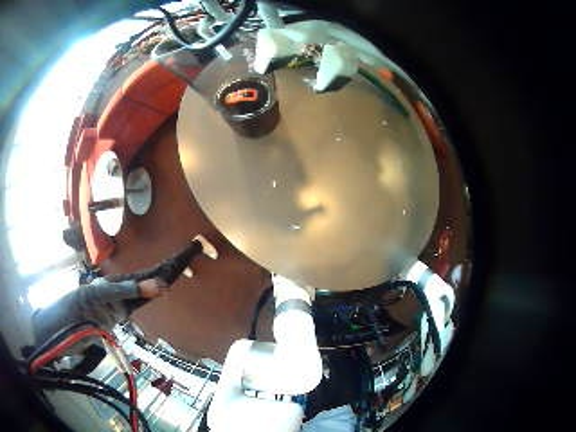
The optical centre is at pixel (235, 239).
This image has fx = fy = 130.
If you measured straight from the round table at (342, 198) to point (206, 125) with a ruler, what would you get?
379 mm
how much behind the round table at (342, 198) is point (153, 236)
1285 mm
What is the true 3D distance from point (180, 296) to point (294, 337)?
1755 mm
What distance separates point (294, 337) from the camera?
198 mm
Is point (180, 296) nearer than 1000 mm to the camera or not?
no
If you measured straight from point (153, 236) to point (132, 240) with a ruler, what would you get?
543 mm
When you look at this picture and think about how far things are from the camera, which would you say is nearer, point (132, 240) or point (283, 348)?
point (283, 348)
